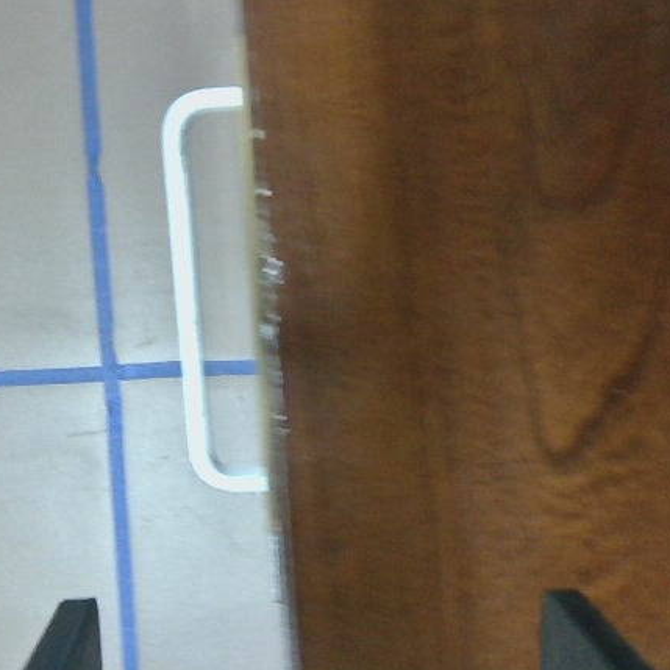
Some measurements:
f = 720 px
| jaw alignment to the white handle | left by 43 millimeters, then up by 177 millimeters |
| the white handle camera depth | 437 millimeters |
